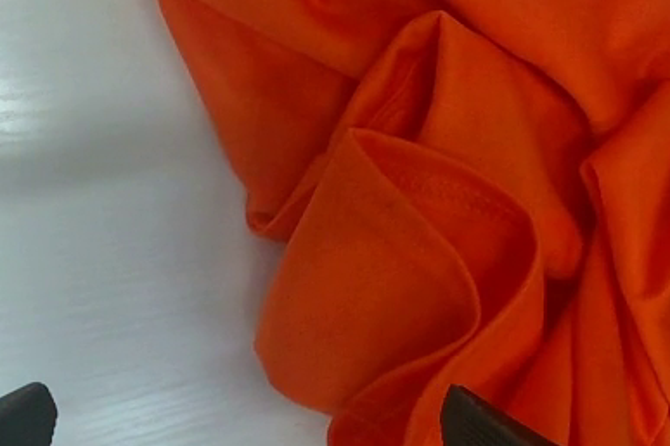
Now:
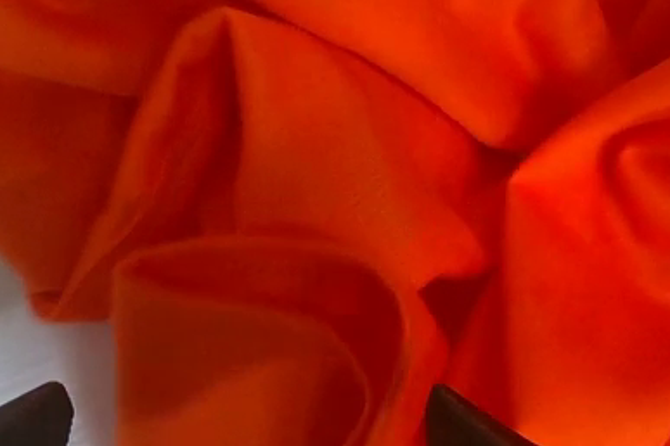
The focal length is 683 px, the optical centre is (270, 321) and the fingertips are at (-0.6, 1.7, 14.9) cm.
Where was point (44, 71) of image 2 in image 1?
[301, 48]
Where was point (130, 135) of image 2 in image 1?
[350, 104]
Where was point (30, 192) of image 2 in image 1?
[270, 138]
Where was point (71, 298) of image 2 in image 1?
[278, 220]
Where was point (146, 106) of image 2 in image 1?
[366, 81]
